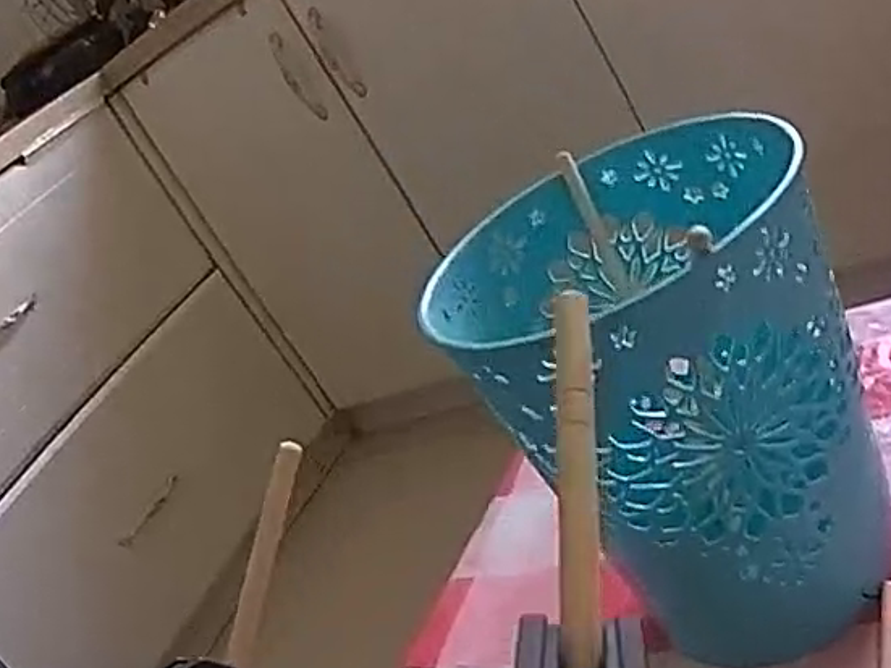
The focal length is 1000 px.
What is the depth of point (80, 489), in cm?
122.4
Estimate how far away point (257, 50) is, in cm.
126.4
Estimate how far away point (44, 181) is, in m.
1.250
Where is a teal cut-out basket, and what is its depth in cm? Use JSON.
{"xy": [751, 518], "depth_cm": 29.6}
